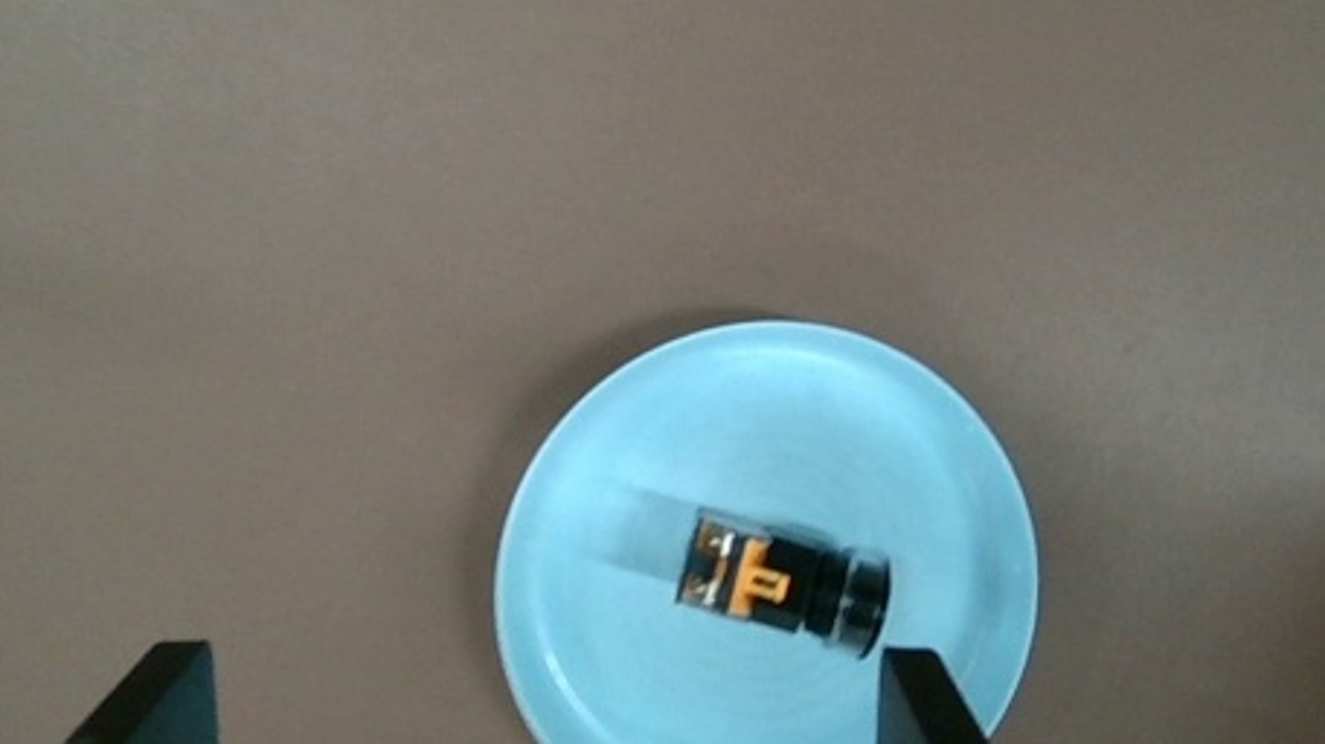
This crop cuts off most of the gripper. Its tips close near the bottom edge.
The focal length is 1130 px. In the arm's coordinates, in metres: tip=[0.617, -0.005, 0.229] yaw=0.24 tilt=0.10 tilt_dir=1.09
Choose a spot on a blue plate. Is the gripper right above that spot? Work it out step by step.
Blue plate: at (719, 733)
Spot straight below the gripper: (546, 458)
Error right in the picture ≈ 0.060 m
Error up in the picture ≈ -0.103 m
Picture right, in the arm's axes = (cos(yaw), sin(yaw)) = (cos(0.24), sin(0.24)) = (0.971, 0.238)
Picture up, in the arm's axes = (-sin(yaw), cos(yaw)) = (-0.238, 0.971)
Move = error right × picture right + error up × picture up = 0.060 × (0.971, 0.238) + (-0.103) × (-0.238, 0.971) = (0.083, -0.086) m
Target = tip + move = (0.617, -0.005) + (0.083, -0.086) = (0.700, -0.091) m
Length of the move = √(0.083² + (-0.086)²) = 0.120 m
Lined up (within 0.02 m)? 0.120 ≥ 0.02, so no
